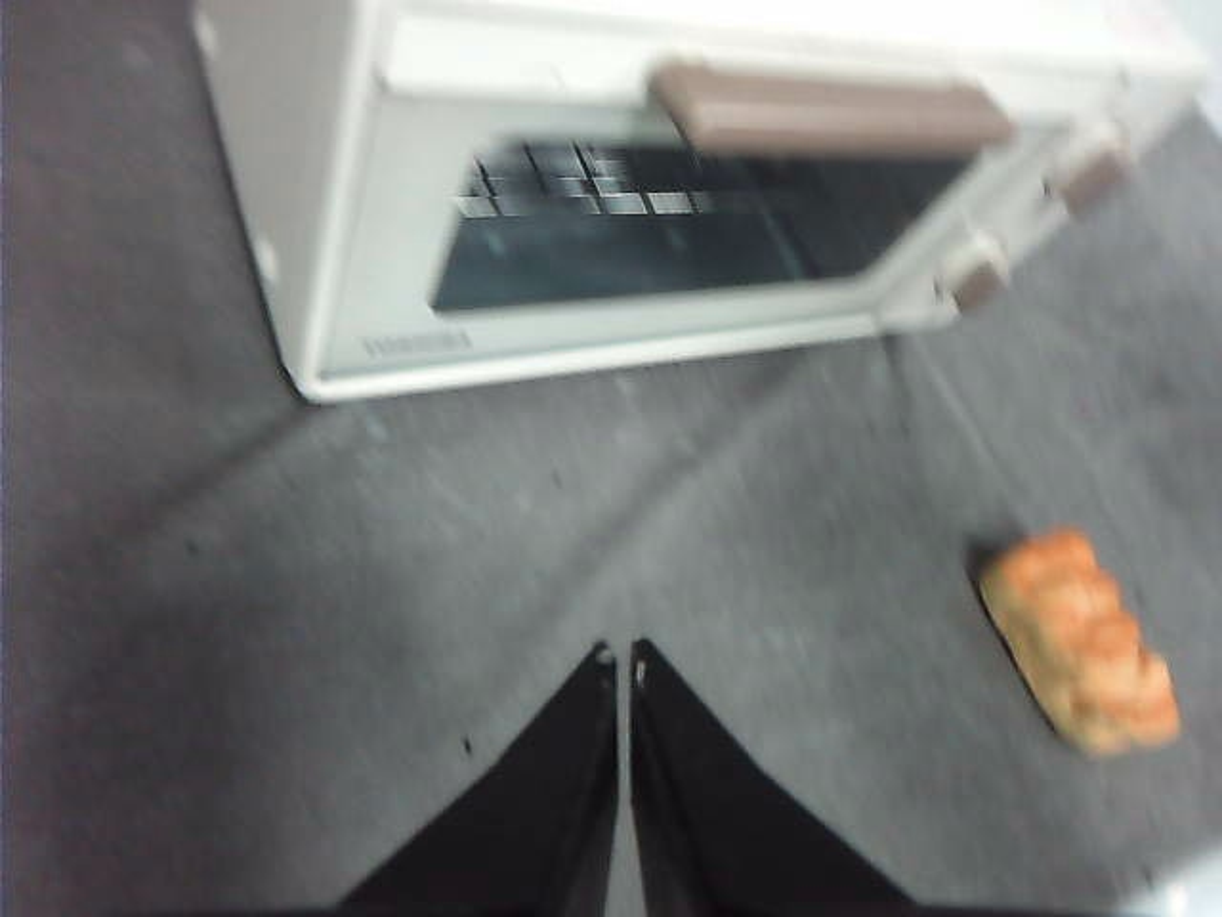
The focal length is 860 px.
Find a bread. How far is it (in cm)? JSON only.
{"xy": [1085, 640], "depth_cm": 40.3}
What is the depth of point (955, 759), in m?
0.394
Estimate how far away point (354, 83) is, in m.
0.211
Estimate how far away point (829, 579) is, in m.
0.417
